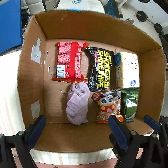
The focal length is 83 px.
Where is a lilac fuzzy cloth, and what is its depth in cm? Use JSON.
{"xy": [77, 105], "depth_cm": 16.8}
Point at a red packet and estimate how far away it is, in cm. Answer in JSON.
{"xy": [71, 62], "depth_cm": 16.7}
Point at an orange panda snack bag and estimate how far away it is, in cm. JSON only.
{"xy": [107, 106], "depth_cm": 19.3}
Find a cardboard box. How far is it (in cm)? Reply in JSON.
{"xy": [31, 76], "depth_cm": 13.9}
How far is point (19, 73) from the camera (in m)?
0.100
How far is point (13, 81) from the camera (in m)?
0.201
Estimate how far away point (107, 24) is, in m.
0.118
